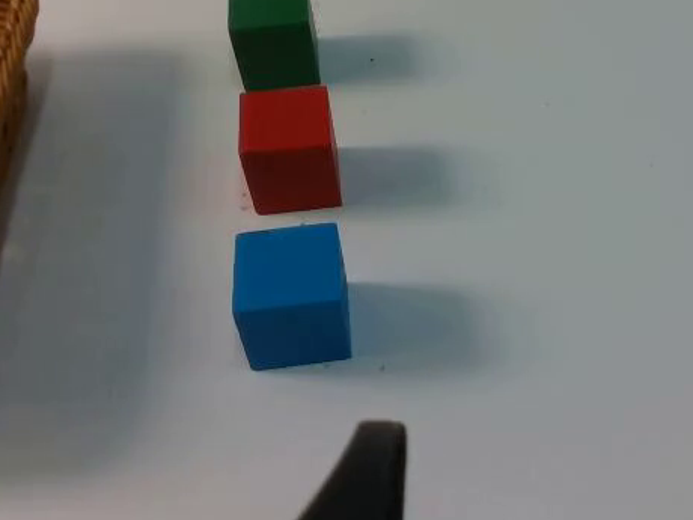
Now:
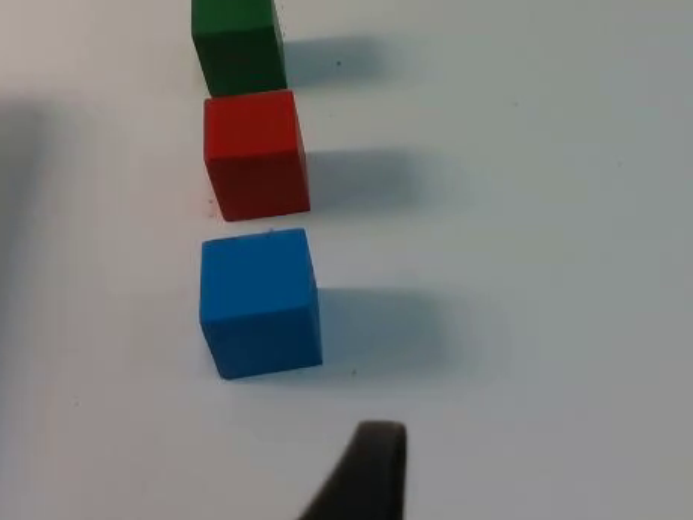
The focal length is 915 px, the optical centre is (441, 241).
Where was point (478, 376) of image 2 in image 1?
[504, 373]
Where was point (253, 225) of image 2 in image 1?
[286, 218]
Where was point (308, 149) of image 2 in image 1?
[340, 145]
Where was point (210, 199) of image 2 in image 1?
[243, 192]
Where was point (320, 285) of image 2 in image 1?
[350, 280]
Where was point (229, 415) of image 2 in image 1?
[259, 405]
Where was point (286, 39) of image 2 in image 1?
[321, 36]
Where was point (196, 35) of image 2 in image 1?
[233, 30]
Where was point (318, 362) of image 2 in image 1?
[348, 355]
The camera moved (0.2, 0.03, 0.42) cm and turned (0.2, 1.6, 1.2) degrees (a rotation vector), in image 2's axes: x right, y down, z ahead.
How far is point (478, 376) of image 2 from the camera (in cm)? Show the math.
Match in image 1: (504, 373)
Lens distortion: small
With the camera's turn undone = (504, 373) rotated by (-0.2, -1.6, -1.2) degrees = (481, 375)
Shift in x = 481 - 478 = 3 px, too small to triangulate
Depth by eye ≈ 44.1 cm
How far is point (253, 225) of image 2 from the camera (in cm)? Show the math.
Match in image 1: (286, 218)
Lens distortion: small
With the camera's turn undone = (286, 218) rotated by (-0.2, -1.6, -1.2) degrees = (259, 225)
Shift in x = 259 - 253 = 6 px, too small to triangulate
Depth by eye ≈ 51.1 cm
